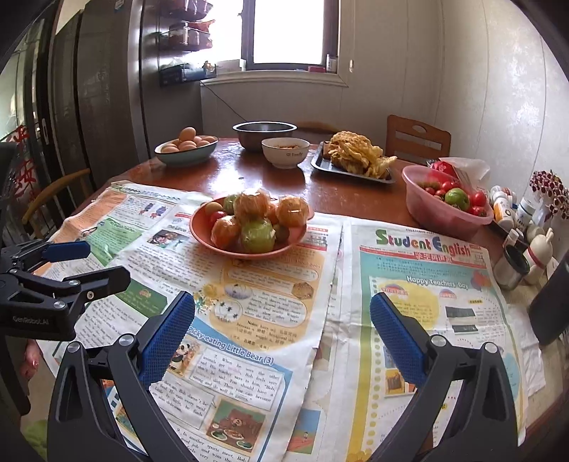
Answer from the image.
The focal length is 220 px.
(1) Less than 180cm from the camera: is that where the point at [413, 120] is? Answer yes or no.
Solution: Yes.
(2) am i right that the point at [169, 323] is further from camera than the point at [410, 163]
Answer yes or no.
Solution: No.
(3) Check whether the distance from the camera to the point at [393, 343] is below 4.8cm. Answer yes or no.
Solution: No.
